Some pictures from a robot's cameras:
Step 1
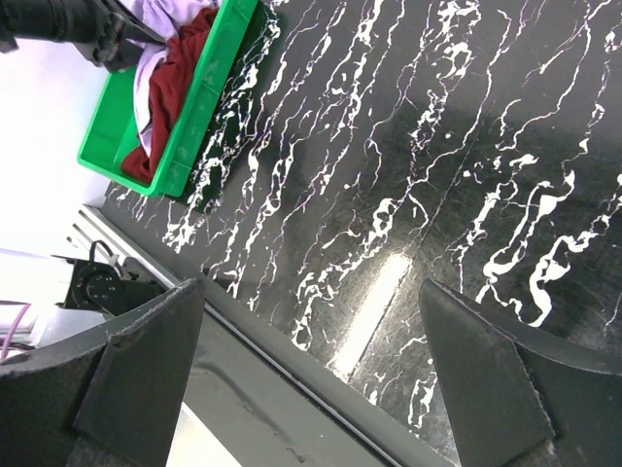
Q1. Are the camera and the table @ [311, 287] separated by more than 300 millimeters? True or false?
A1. True.

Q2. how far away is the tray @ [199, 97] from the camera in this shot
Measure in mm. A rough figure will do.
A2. 565 millimeters.

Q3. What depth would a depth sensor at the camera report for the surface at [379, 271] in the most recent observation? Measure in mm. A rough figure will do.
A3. 418 millimeters.

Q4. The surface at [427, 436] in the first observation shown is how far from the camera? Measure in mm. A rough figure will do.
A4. 363 millimeters.

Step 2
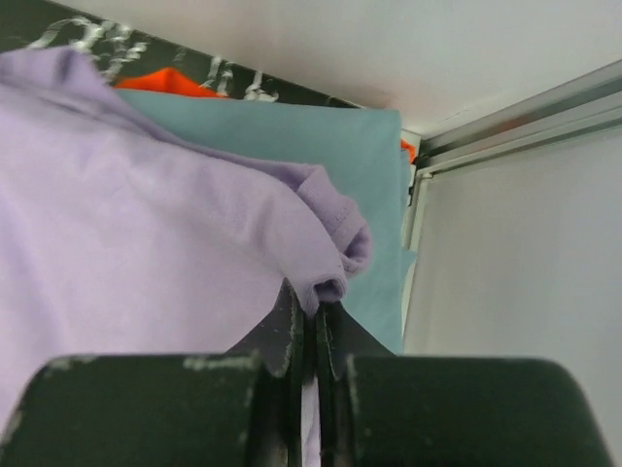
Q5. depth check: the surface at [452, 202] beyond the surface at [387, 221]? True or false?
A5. True.

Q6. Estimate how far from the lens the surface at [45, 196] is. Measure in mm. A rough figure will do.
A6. 168 millimeters.

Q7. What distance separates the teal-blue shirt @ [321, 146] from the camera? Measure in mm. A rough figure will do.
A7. 264 millimeters.

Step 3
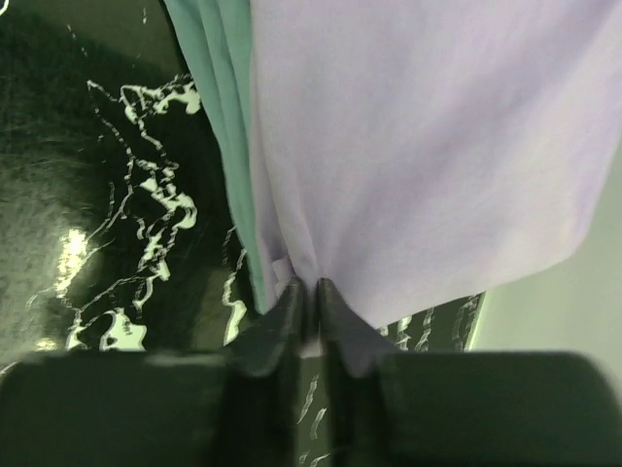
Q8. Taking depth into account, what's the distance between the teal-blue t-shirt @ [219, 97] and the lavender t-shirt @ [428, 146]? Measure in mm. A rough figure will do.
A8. 107 millimeters.

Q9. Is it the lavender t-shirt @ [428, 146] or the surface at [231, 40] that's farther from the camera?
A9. The lavender t-shirt @ [428, 146].

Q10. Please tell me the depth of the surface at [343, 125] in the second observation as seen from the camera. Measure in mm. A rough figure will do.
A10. 270 millimeters.

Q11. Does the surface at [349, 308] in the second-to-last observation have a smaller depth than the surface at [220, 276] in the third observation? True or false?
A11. False.

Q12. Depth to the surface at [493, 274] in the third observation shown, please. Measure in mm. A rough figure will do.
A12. 238 millimeters.

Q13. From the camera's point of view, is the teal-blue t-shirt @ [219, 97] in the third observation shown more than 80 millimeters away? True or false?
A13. True.

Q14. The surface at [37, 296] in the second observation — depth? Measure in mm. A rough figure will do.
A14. 176 millimeters.

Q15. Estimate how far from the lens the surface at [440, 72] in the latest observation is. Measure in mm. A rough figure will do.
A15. 190 millimeters.

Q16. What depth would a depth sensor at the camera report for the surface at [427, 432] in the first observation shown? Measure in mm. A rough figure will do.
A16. 364 millimeters.

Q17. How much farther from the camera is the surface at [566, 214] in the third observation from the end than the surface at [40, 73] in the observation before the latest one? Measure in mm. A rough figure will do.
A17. 128 millimeters.

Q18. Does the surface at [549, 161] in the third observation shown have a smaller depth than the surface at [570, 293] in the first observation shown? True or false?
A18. True.

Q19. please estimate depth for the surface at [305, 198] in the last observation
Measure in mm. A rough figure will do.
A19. 159 millimeters.

